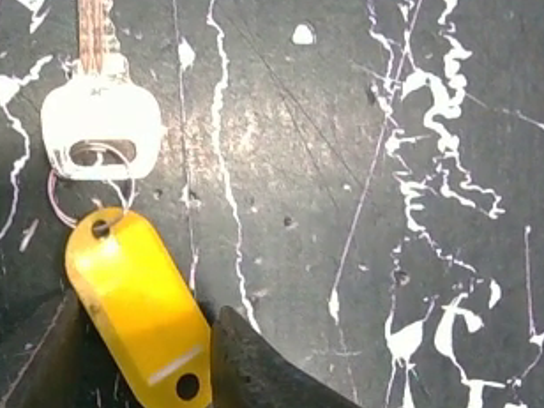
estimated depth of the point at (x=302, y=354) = 16.0 cm
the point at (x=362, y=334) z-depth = 16.4 cm
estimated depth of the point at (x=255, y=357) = 11.0 cm
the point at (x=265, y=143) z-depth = 15.7 cm
